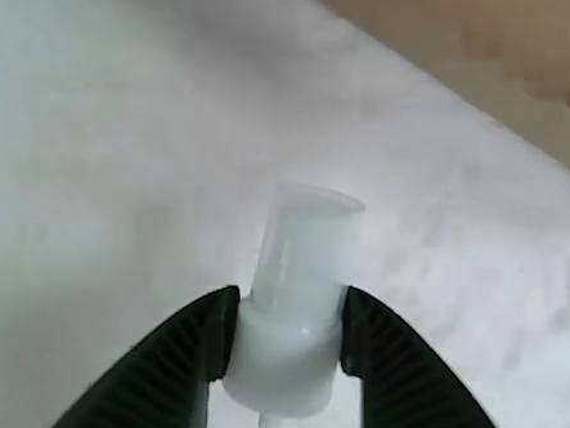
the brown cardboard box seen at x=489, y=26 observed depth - 17 centimetres
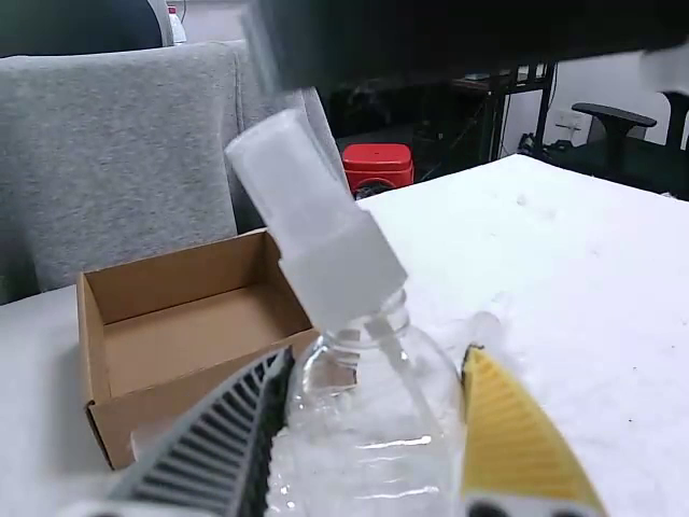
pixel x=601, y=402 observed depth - 33 centimetres
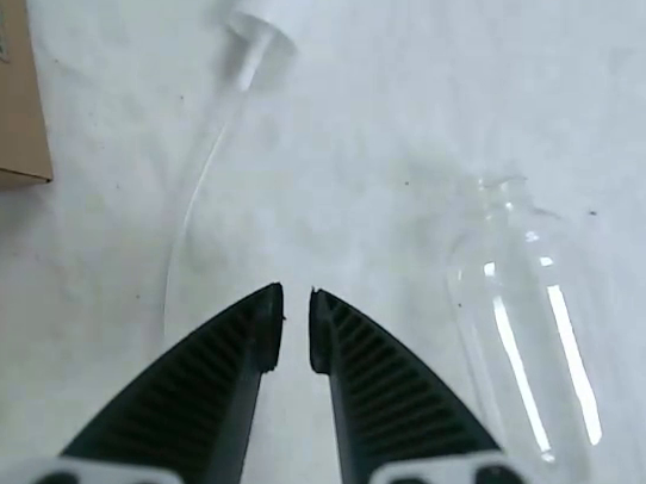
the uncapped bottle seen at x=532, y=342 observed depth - 19 centimetres
